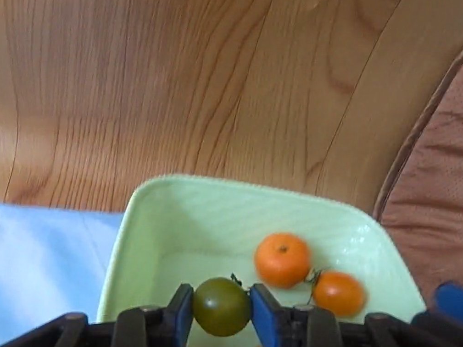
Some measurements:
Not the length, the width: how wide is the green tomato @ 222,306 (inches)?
1.0 inches

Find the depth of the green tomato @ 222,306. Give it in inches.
5.2 inches

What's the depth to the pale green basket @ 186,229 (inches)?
9.0 inches

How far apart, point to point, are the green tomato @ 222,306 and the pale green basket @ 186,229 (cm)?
10.3 centimeters

